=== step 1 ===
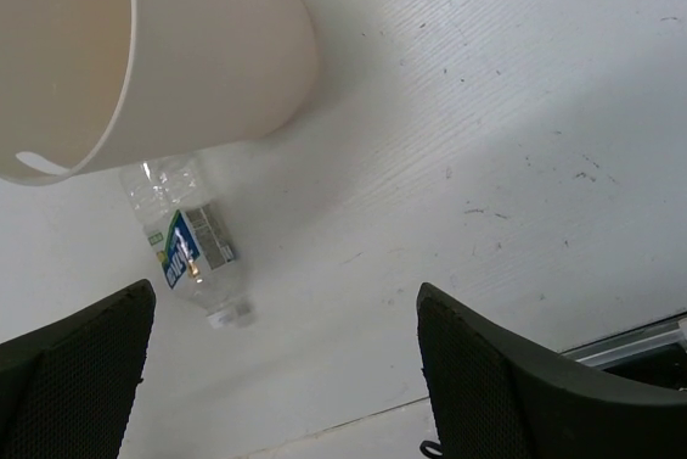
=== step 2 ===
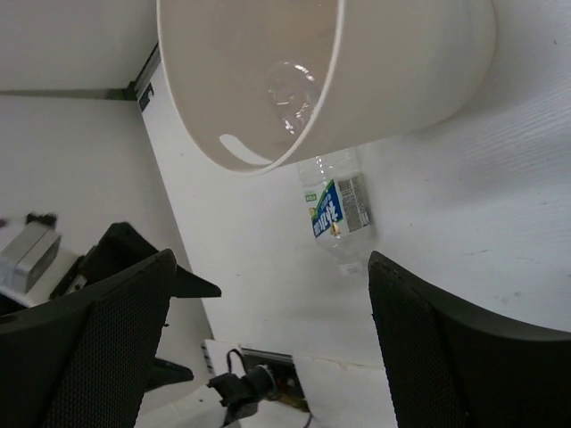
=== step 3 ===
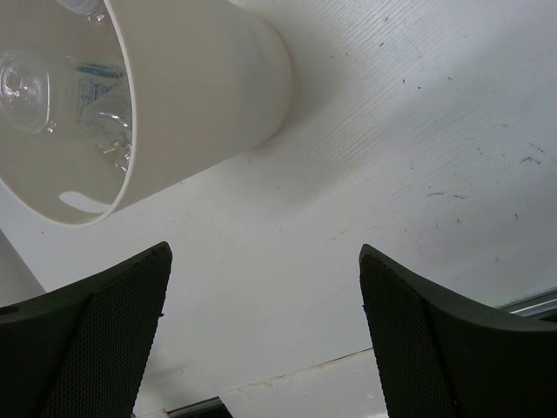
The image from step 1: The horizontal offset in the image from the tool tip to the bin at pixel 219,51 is 0.047 m to the left.
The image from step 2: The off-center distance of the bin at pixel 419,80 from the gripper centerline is 0.096 m to the right.
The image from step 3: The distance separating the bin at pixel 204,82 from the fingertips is 0.140 m.
